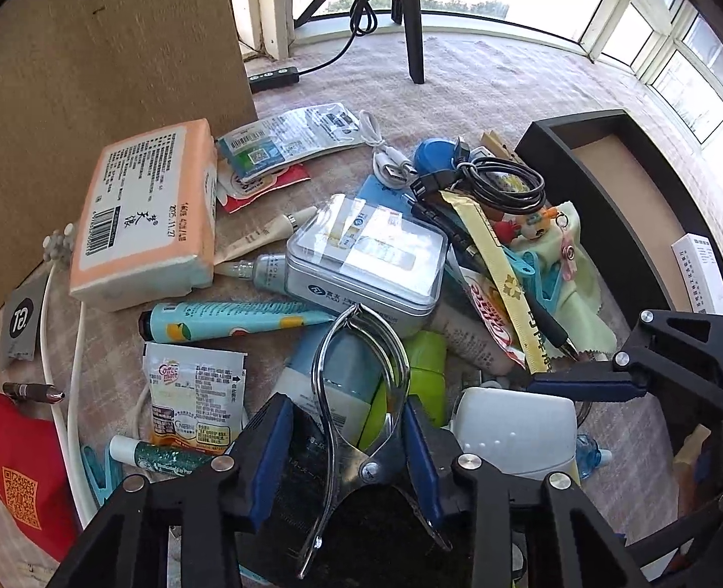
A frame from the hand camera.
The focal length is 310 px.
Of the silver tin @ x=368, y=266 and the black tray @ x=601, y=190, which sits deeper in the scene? black tray
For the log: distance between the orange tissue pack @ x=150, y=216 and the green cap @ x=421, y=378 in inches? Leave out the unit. 6.1
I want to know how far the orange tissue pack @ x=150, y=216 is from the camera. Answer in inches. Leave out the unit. 5.0
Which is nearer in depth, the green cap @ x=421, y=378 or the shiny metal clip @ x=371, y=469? shiny metal clip
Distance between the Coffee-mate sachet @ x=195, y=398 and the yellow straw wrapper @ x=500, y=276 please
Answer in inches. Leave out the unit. 6.4
